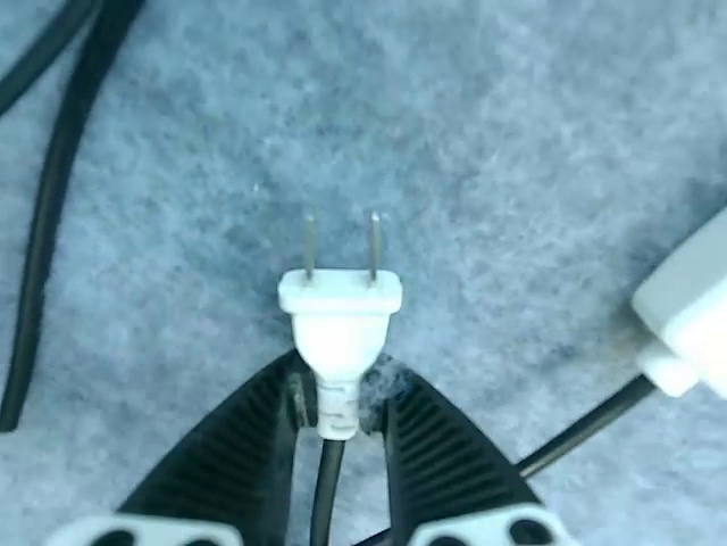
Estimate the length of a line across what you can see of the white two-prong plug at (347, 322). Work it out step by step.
Physical size: about 2.3 cm
Opposite edges: (295, 338), (400, 306)
Apparent size = sqrt((400 - 295)^2 + (338 - 306)^2) = 110 px
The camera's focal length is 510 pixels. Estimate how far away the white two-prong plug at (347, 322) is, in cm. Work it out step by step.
Depth = focal length * physical size / apparent size = 510 * 2.3 / 110 = 10.7 cm
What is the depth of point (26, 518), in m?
0.147
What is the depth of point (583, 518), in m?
0.147
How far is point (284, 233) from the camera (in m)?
0.110
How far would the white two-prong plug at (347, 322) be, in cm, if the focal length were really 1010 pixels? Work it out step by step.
Depth = focal length * physical size / apparent size = 1010 * 2.3 / 110 = 21.1 cm
